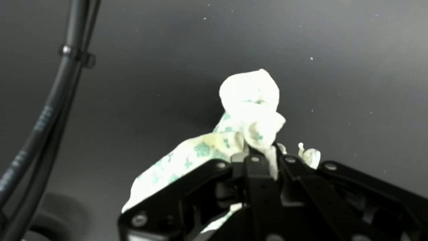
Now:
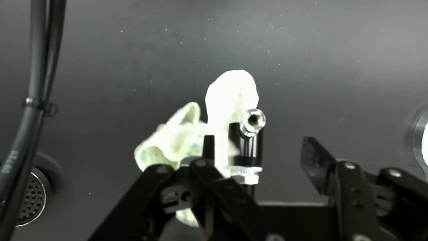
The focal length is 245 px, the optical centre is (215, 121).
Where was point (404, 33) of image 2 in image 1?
out of view
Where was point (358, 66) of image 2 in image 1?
out of view
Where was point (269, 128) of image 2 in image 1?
hidden
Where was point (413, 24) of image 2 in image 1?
out of view
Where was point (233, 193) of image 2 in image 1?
on the gripper
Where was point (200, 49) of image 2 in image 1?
hidden
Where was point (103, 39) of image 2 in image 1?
[134, 101]
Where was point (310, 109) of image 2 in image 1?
hidden
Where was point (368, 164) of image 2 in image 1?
out of view
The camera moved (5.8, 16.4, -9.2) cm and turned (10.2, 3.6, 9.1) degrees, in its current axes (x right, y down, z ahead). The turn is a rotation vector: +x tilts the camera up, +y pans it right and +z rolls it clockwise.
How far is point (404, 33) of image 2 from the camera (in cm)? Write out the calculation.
Match in image 1: out of view, so can't triangulate
Depth by eye ≈ 42.9 cm
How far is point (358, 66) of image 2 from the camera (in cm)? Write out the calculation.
Match in image 1: out of view, so can't triangulate
Depth by eye ≈ 42.9 cm
